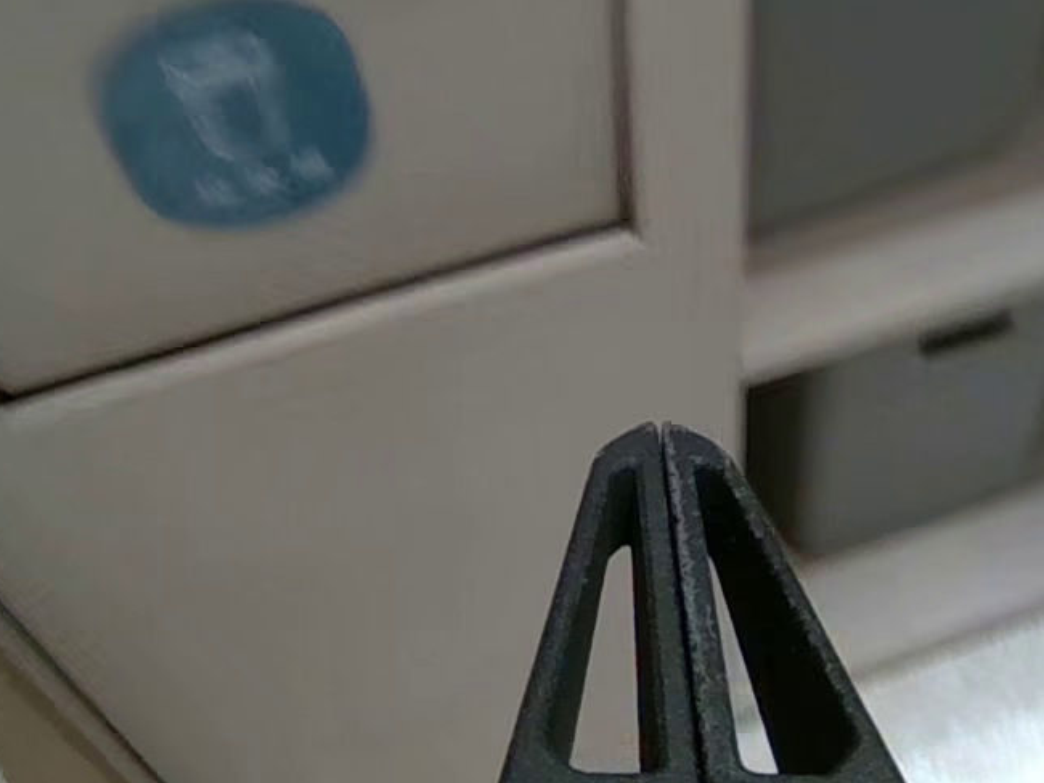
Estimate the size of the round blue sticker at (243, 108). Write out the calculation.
Real span ≈ 9.8 cm
Edge pixels: (114, 152), (358, 71)
Span in the image = √((358 − 114)² + (152 − 71)²) = 257 px
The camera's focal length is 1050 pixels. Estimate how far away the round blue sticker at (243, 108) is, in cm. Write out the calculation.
Distance = focal length × real span ÷ span in the image = 1050 × 9.8 ÷ 257 = 40.0 cm
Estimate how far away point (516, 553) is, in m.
0.63
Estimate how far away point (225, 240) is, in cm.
44.1
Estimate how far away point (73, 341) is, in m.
0.45
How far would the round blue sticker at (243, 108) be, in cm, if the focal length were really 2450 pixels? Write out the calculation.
Distance = focal length × real span ÷ span in the image = 2450 × 9.8 ÷ 257 = 93.4 cm
